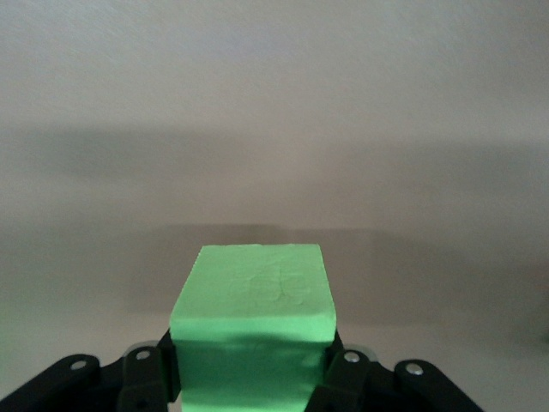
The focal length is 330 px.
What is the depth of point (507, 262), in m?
0.224
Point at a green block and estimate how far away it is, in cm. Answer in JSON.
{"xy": [252, 321], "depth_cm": 11.9}
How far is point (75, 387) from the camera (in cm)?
9.7
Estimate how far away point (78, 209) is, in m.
0.225
